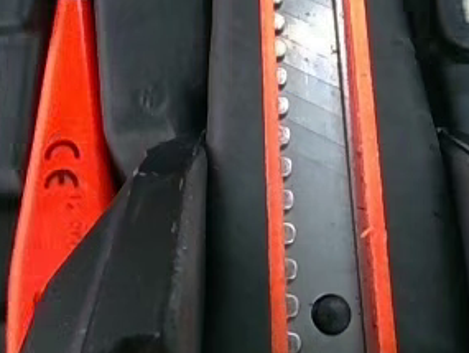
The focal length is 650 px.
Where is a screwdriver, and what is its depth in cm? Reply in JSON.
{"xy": [68, 192], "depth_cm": 10.2}
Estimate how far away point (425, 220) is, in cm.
8.3
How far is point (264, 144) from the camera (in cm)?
8.6
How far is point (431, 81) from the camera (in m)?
0.11
